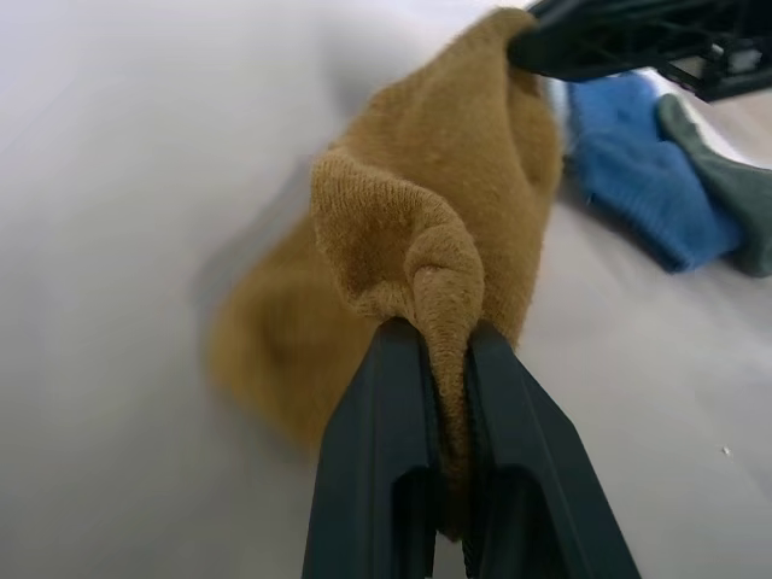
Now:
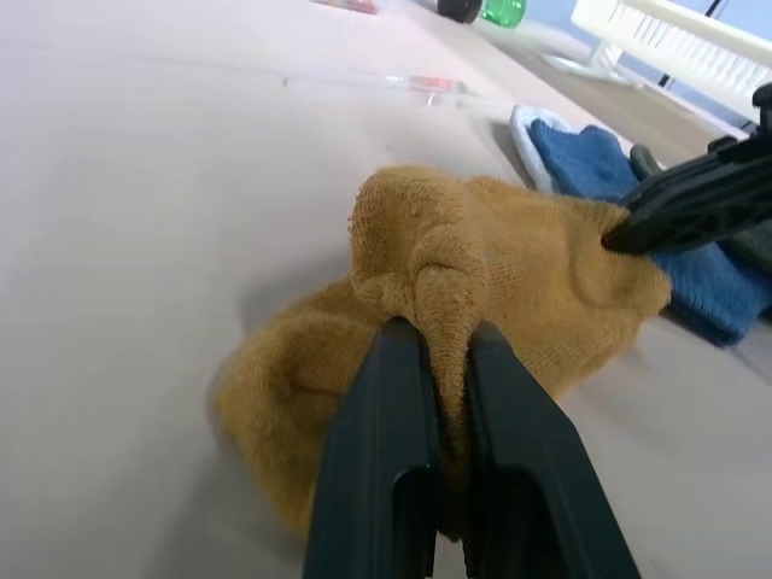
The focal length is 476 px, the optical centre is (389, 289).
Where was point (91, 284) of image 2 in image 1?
[173, 132]
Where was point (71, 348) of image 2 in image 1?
[157, 169]
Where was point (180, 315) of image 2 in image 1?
[231, 162]
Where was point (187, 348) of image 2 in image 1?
[233, 183]
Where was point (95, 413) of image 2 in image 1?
[169, 210]
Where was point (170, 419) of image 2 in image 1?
[216, 222]
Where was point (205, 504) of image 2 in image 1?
[230, 272]
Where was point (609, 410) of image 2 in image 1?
[544, 293]
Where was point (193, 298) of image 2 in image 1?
[242, 153]
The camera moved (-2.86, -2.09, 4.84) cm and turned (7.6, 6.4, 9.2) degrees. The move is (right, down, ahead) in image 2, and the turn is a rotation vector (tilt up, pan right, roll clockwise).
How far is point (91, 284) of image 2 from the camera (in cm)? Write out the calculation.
Same point in image 1: (173, 132)
Lens distortion: small
Without the rotation = (173, 132) rotated by (-7.6, -6.4, -9.2) degrees = (95, 233)
Disparity in y = 233 - 284 = -51 px
Pixels from centre = 233 - 289 = -56 px
Depth = (focal length · move down - pixels from centre · move ahead) / disparity = (476 · (-2.09) - (-56) · 4.84) / (-51) = (-994.84 - (-271.04)) / (-51) = -723.8 / (-51) = 14.2 cm
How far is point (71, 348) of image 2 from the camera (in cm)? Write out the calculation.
Same point in image 1: (157, 169)
Lens distortion: small
Without the rotation = (157, 169) rotated by (-7.6, -6.4, -9.2) degrees = (80, 273)
Disparity in y = 273 - 348 = -75 px
Pixels from centre = 273 - 289 = -16 px
Depth = (focal length · move down - pixels from centre · move ahead) / disparity = (476 · (-2.09) - (-16) · 4.84) / (-75) = (-994.84 - (-77.44)) / (-75) = -917.4 / (-75) = 12.2 cm
